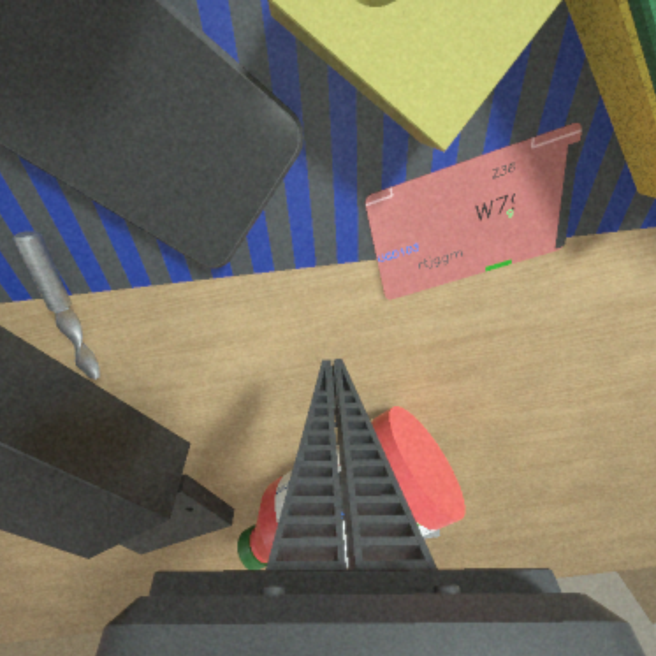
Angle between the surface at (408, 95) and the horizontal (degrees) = 0
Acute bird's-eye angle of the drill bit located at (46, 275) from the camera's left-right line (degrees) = 86
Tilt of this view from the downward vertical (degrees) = 35
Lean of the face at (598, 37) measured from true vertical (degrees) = 0
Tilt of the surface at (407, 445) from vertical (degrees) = 1
